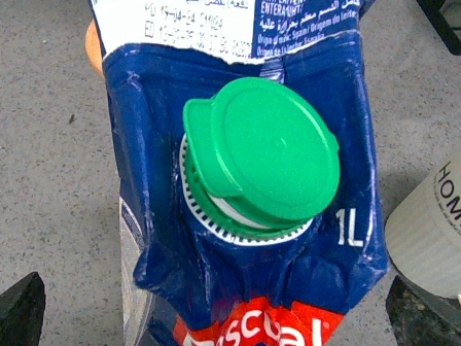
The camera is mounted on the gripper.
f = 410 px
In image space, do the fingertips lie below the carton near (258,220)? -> Yes.
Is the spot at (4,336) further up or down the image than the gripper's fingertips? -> Down.
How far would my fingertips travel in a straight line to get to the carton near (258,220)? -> 33 millimetres.
